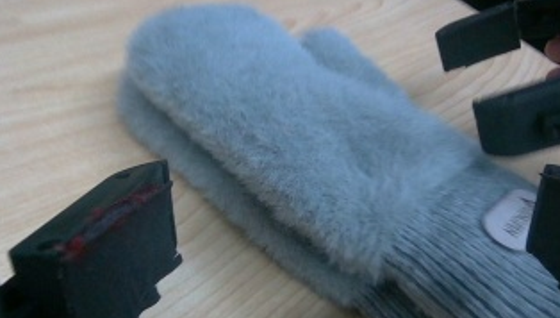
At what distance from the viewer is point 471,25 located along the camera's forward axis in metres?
0.192

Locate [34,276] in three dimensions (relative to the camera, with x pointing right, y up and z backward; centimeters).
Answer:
(-3.5, -1.7, -5.9)

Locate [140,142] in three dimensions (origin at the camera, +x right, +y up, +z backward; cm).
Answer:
(-6.8, 0.8, -19.7)

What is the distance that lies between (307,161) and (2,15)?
0.210 metres

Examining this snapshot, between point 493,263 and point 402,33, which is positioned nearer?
point 493,263

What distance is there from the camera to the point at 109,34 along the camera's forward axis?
0.247 m

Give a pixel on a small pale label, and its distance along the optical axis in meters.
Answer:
(509,218), 0.132 meters

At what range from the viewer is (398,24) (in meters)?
0.341

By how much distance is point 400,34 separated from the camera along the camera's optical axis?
328 millimetres

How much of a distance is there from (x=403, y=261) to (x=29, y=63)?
21.4 centimetres

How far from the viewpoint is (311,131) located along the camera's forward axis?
156 mm

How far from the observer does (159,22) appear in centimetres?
18.3

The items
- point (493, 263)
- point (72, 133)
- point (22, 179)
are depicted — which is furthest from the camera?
point (72, 133)

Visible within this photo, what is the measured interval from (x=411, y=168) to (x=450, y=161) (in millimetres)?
18

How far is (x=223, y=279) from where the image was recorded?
158 mm

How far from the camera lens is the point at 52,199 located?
168 millimetres

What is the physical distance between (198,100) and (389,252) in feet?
0.320

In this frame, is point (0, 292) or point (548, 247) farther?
point (548, 247)
